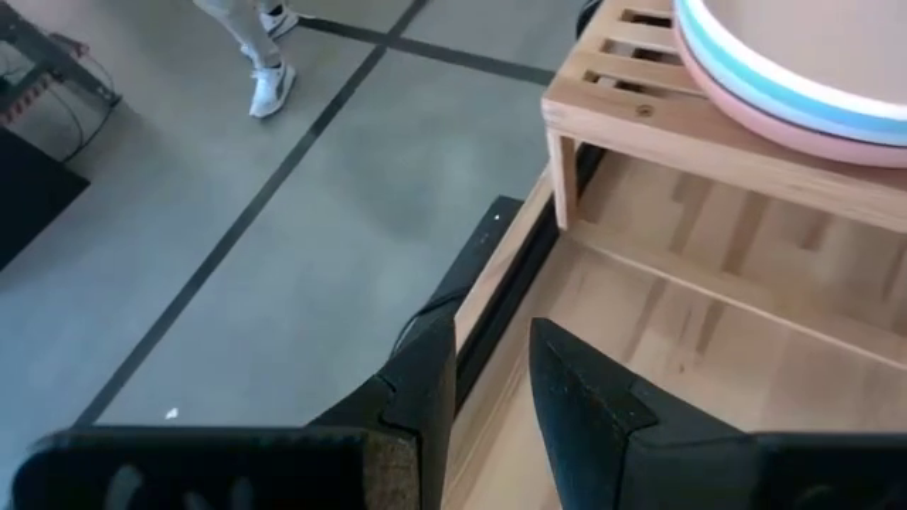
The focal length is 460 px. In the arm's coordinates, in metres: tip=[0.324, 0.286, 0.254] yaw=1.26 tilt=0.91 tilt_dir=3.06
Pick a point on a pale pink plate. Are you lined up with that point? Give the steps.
Pale pink plate: pixel (842, 149)
Going straight down, the gripper lands at: (576, 461)
Error right in the image ≈ 0.133 m
Error up in the image ≈ 0.093 m
Image right, in the arm's axes = (cos(yaw), sin(yaw)) = (cos(1.26), sin(1.26)) = (0.306, 0.952)
Image up, in the arm's axes = (-sin(yaw), cos(yaw)) = (-0.952, 0.306)
Move = error right * image right + error up * image up = 0.133 * (0.306, 0.952) + 0.093 * (-0.952, 0.306) = (-0.048, 0.155) m
Goal = tip + move = (0.324, 0.286) + (-0.048, 0.155) = (0.276, 0.441) m
Distance to move = sqrt((-0.048)^2 + 0.155^2) = 0.162 m
Lined up (within 0.02 m)? 0.162 >= 0.02, so no
